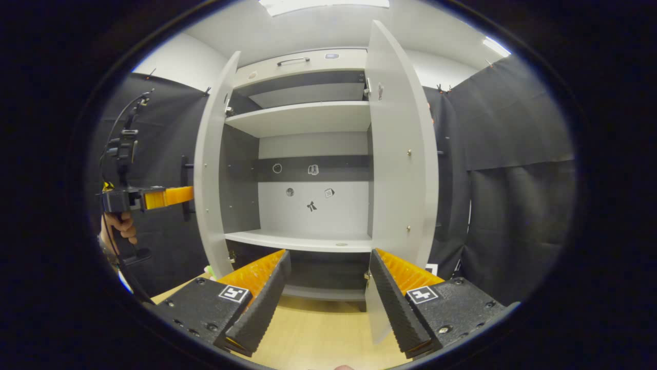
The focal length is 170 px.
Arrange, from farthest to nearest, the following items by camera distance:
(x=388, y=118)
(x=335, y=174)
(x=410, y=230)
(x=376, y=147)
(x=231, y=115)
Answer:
(x=335, y=174) → (x=231, y=115) → (x=376, y=147) → (x=388, y=118) → (x=410, y=230)

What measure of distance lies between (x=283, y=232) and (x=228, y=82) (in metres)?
0.75

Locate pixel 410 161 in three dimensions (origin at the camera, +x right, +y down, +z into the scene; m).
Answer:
(0.092, -0.036, 0.170)

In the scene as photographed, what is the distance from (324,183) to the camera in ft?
2.41

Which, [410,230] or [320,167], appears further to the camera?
[320,167]

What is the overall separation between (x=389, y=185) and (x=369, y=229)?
1.512ft

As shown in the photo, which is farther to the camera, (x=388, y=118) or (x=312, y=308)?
(x=312, y=308)

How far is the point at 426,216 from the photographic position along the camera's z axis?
135 mm

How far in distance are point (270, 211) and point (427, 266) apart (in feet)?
2.74

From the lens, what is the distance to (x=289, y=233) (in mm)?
678

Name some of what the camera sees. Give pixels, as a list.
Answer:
- floor (318, 334)
- plain white wall (169, 59)

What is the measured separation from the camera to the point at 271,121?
499 mm

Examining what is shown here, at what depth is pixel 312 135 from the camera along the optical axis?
71.6 cm

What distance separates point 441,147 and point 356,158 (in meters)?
0.65

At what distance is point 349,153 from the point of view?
2.316 ft

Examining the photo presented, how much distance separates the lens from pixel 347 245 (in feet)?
1.57

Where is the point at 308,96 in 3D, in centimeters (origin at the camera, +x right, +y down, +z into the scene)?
(-8.7, -43.8, 58.3)

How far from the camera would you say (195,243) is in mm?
898
